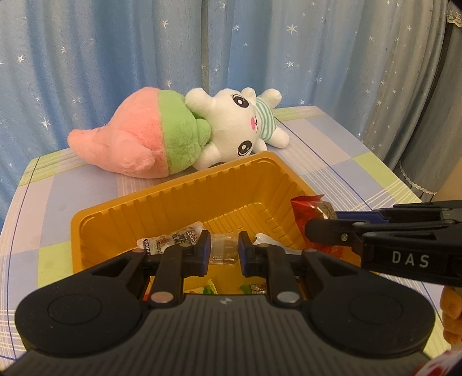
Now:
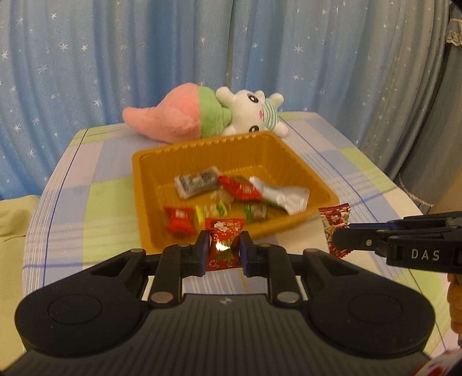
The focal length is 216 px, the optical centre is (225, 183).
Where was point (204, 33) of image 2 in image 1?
[166, 17]
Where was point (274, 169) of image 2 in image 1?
[280, 211]
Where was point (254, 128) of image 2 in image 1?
[245, 144]
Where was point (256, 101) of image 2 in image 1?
[245, 105]
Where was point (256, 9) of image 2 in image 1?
out of view
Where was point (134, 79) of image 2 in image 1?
[85, 88]
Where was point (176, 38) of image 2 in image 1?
[134, 27]
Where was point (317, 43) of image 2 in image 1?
[315, 21]
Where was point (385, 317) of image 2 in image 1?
on the gripper
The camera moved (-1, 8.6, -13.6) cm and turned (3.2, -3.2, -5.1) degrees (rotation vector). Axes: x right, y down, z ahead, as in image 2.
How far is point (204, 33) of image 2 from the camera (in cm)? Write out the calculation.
Match in image 1: (166, 17)
Lens distortion: too large to triangulate
Depth ≈ 46.2 cm
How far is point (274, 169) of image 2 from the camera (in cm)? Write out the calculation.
Match in image 1: (280, 211)
Lens distortion: small
With the camera's turn undone = (280, 211) rotated by (-3.2, 3.2, 5.1) degrees = (290, 229)
Disparity in y = 229 − 169 = 60 px
Pixels from centre = 229 − 183 = 46 px
Depth = (focal length × move down − pixels from centre × move ahead) ÷ disparity = (216 × 8.6 − 46 × (-13.6)) ÷ 60 = (1857.6 − (-625.6)) ÷ 60 = 2483.2 ÷ 60 = 41.4 cm
